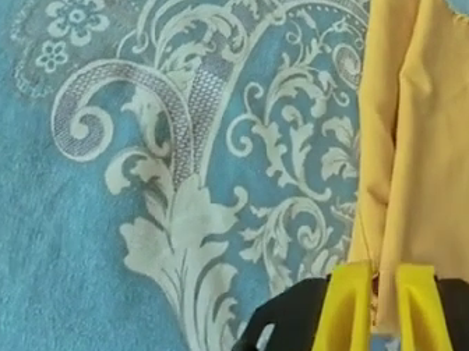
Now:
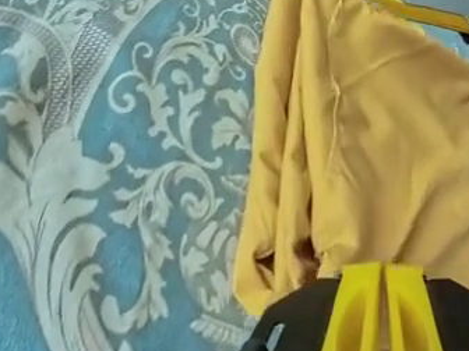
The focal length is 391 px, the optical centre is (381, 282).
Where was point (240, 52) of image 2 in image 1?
[343, 76]
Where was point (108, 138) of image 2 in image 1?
[231, 183]
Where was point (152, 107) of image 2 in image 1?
[268, 147]
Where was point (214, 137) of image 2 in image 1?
[323, 168]
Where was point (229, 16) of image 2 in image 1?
[330, 37]
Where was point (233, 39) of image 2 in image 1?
[336, 63]
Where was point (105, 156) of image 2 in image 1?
[231, 200]
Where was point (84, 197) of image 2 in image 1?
[217, 240]
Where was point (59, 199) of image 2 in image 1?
[196, 245]
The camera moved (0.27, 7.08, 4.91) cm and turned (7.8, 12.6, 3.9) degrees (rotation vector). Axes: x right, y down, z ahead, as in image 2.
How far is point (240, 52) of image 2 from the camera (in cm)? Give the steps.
In image 1: (343, 76)
Lens distortion: too large to triangulate
Depth by eye ≈ 33.7 cm
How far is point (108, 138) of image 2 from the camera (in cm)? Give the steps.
In image 1: (231, 183)
Lens distortion: too large to triangulate
Depth by eye ≈ 22.7 cm
